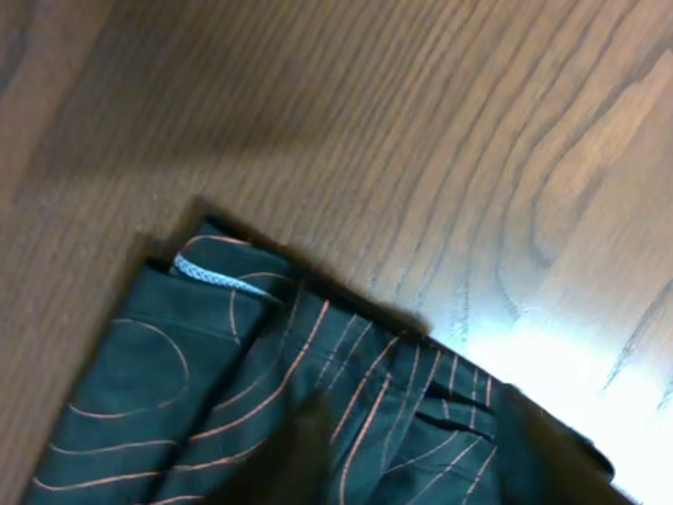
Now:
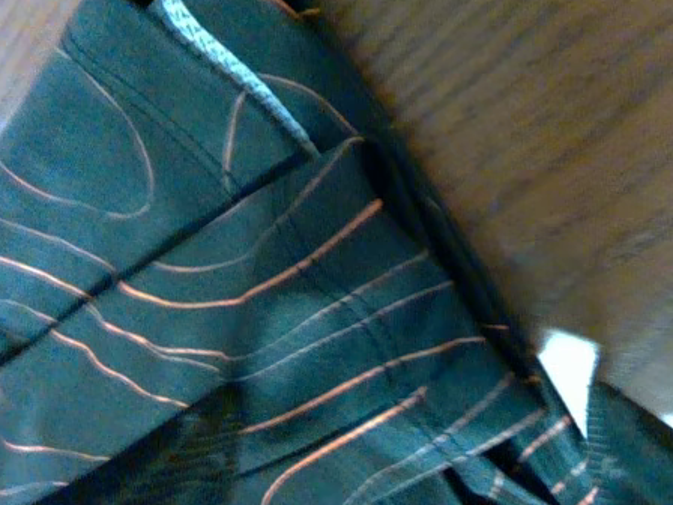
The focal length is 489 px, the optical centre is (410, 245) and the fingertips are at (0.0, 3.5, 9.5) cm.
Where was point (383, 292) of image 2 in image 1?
[347, 341]
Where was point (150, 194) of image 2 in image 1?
[187, 376]
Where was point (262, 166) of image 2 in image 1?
[251, 321]
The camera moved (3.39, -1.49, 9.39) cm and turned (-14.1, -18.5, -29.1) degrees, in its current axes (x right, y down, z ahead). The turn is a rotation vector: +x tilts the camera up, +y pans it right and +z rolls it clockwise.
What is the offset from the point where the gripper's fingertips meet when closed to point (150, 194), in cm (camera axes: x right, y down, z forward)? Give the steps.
Match in image 1: (187, 376)
Lens distortion: small
Corrected for the turn = (187, 376) rotated by (14.1, 18.5, 29.1) degrees = (352, 176)
Shift in x = 352 - 150 = 202 px
Pixels from centre = 352 - 410 = -58 px
Depth = (focal length × move right - pixels from centre × move ahead) / shift = (489 × 3.39 - (-58) × 9.39) / 202 = (1657.71 - (-544.62)) / 202 = 2202.33 / 202 = 10.9 cm
Right of the camera = (x - centre x) × depth / focal length = (150 - 410) × 10.9 / 489 = -5.8 cm
Down from the camera = (y - centre y) × depth / focal length = (194 - 245) × 10.9 / 489 = -1.1 cm
Offset = (right, down, depth) - fingertips = (-5.8, -1.1, 10.9) - (0.0, 3.5, 9.5) = (-5.8, -4.6, 1.4) cm
Between the fingers? no
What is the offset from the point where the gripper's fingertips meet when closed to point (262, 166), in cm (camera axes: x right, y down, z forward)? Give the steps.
Match in image 1: (251, 321)
Lens distortion: small
Corrected for the turn = (251, 321) rotated by (14.1, 18.5, 29.1) degrees = (422, 159)
Shift in x = 422 - 262 = 160 px
Pixels from centre = 422 - 410 = 12 px
Depth = (focal length × move right - pixels from centre × move ahead) / shift = (489 × 3.39 - 12 × 9.39) / 160 = (1657.71 - 112.68) / 160 = 1545.03 / 160 = 9.7 cm
Right of the camera = (x - centre x) × depth / focal length = (262 - 410) × 9.7 / 489 = -2.9 cm
Down from the camera = (y - centre y) × depth / focal length = (166 - 245) × 9.7 / 489 = -1.6 cm
Offset = (right, down, depth) - fingertips = (-2.9, -1.6, 9.7) - (0.0, 3.5, 9.5) = (-2.9, -5.1, 0.2) cm
Between the fingers? no
